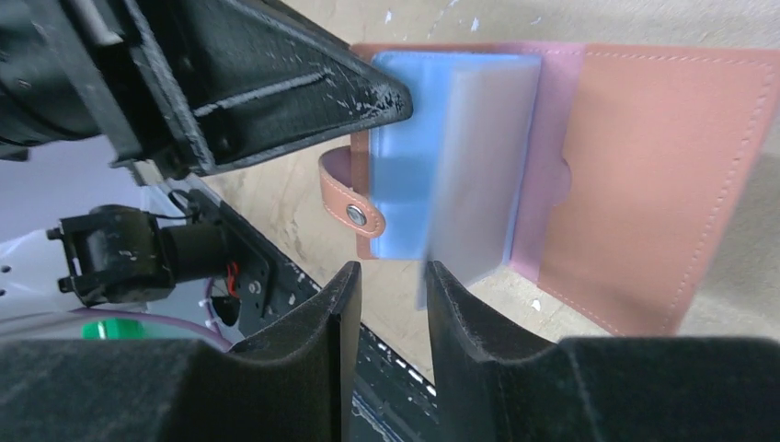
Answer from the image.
When the card holder near <662, 166> is dragged toward the photo's centre, which side of it trails, left or right? right
Should a rope on the card holder near <662, 166> be pulled leftwards to centre it in the frame? yes
